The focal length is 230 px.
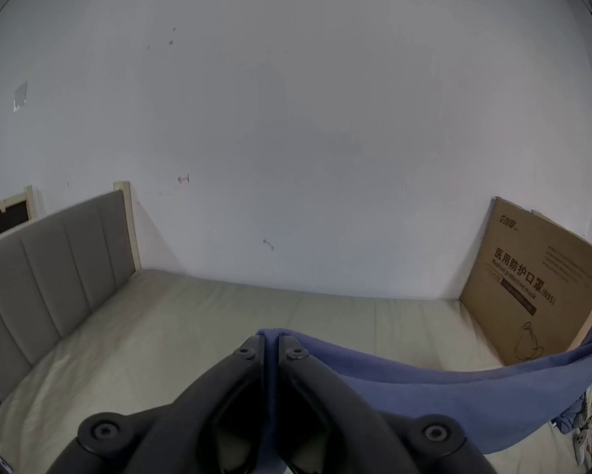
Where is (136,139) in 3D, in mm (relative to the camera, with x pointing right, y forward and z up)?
(-613, 703, 386)

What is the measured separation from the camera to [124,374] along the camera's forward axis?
1.305 ft

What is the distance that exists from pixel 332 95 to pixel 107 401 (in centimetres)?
105.8

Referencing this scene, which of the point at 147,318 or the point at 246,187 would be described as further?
the point at 246,187

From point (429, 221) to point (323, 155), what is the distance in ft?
1.57

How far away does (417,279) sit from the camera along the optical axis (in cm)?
90.0

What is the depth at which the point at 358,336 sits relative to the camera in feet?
2.21

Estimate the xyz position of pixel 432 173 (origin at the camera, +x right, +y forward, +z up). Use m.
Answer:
(0.503, 0.742, 0.228)

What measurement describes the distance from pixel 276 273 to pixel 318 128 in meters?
0.55

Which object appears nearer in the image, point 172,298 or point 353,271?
point 172,298

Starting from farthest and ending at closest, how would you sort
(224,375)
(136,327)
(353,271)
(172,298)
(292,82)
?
(353,271)
(172,298)
(292,82)
(136,327)
(224,375)

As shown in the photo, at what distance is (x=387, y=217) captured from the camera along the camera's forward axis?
0.81 meters

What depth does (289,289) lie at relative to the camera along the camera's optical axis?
912 mm

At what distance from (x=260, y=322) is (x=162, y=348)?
30.9cm

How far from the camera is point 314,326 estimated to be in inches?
27.71

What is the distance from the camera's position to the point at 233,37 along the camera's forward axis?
0.58m

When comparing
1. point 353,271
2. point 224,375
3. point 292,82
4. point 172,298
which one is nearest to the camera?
point 224,375

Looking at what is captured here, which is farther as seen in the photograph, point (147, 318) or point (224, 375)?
point (147, 318)

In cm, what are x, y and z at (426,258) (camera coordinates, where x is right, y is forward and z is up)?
(53.9, 86.4, -8.7)

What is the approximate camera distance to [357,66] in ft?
2.03

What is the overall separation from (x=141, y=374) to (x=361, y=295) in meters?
0.82

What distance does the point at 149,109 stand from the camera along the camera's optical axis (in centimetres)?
66.4

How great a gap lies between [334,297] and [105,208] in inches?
36.27
